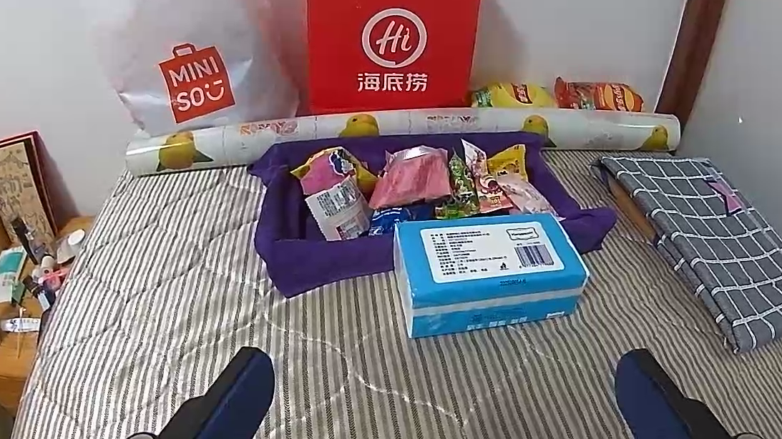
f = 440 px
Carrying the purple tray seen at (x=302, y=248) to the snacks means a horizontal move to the right in the frame.
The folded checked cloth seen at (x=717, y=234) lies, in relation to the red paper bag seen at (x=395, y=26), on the right side of it in the image.
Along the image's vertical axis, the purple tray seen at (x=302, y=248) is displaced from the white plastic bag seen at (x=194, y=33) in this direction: down.
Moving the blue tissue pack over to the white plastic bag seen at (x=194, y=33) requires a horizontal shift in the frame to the left.
